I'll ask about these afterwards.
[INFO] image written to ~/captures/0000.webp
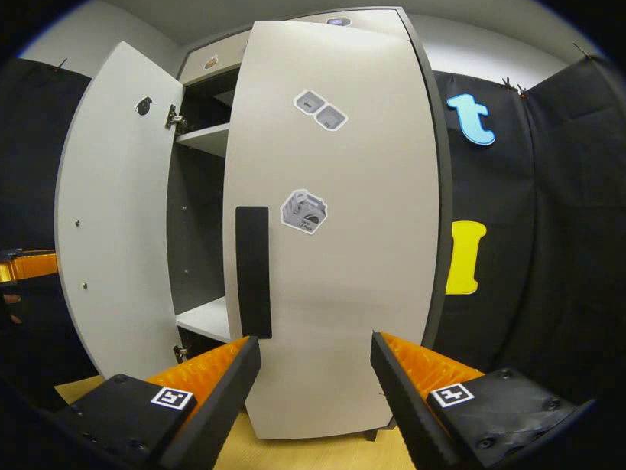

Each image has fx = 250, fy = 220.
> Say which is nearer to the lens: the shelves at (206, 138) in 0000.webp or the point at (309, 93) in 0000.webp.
The point at (309, 93) in 0000.webp
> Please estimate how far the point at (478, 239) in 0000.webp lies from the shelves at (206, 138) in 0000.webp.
~36.4 in
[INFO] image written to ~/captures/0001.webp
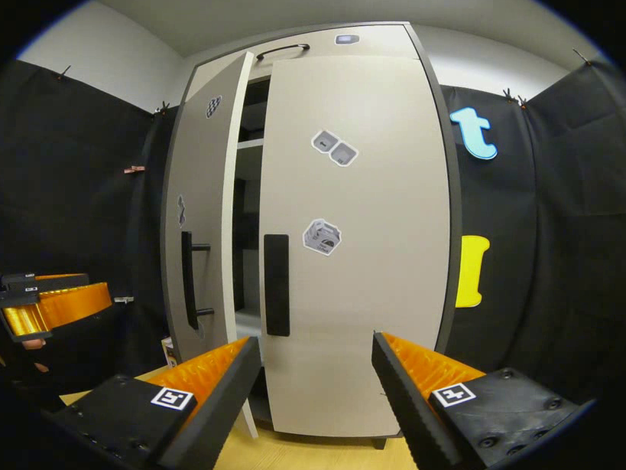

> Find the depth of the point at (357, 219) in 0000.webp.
~10.8 in
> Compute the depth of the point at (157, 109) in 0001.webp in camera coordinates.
~43.6 in
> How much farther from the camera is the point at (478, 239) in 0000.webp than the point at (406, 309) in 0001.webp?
18.9 in
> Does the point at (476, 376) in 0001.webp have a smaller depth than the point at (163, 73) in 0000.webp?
Yes
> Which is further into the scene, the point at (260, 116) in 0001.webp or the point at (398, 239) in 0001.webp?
The point at (260, 116) in 0001.webp
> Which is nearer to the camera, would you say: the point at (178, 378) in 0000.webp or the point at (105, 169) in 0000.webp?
The point at (178, 378) in 0000.webp
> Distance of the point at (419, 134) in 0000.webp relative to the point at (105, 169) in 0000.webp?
~18.7 in
